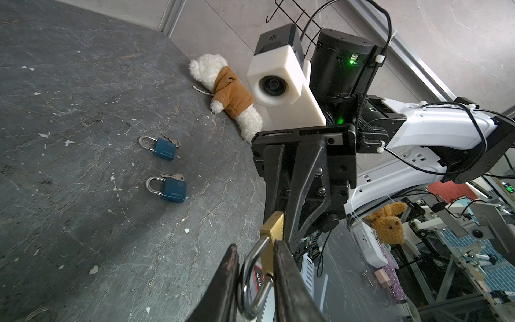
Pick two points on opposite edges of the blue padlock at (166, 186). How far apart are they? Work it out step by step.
Actual size ≈ 4.2 cm
Edges: (166, 174), (166, 200)
Apparent size = 200 − 174 = 26 px
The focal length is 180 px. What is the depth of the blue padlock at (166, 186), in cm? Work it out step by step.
Depth = focal length × actual size / apparent size = 180 × 4.2 / 26 = 29.1 cm
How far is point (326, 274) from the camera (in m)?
0.442
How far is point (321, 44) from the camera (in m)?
0.200
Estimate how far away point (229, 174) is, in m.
0.440
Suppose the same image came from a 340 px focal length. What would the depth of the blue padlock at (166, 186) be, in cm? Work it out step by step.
Depth = focal length × actual size / apparent size = 340 × 4.2 / 26 = 54.9 cm
